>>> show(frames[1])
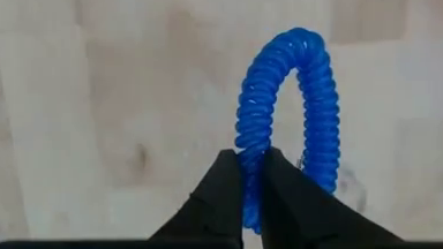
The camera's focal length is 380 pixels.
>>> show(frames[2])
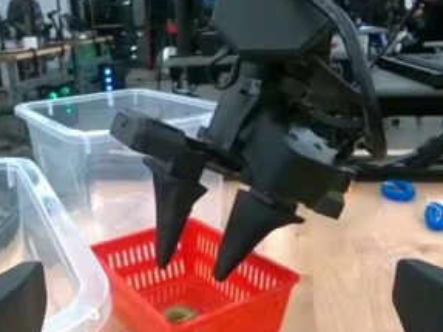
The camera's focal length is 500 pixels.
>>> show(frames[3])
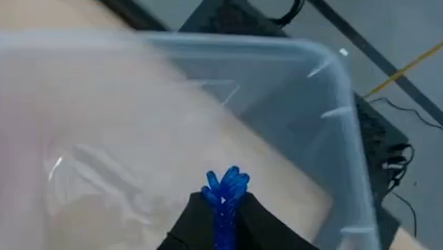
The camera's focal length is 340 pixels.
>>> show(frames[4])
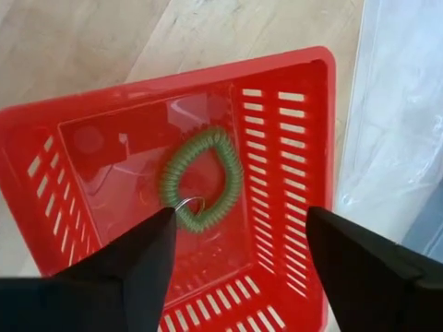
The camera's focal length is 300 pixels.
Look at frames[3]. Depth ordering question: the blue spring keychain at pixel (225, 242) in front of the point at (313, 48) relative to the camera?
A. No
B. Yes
B
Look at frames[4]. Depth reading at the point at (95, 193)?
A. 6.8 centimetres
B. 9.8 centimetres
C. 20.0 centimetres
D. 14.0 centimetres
D
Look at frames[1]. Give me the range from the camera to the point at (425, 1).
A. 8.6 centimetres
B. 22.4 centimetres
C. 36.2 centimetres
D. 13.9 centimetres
B
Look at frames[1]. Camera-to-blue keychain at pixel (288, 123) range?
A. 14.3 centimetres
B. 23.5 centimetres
B
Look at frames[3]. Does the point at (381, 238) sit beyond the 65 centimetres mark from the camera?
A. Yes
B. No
B
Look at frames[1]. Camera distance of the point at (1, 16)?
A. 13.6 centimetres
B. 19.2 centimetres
B
